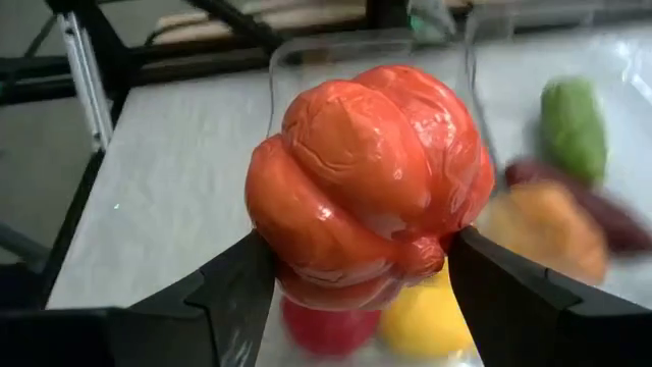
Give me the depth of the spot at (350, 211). Estimated at 8.2cm.
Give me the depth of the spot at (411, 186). Estimated at 7.9cm.
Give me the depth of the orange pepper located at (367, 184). Estimated at 7.8cm.
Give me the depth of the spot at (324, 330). Estimated at 21.6cm.
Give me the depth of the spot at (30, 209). Estimated at 36.1cm.
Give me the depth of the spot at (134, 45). Estimated at 48.8cm.
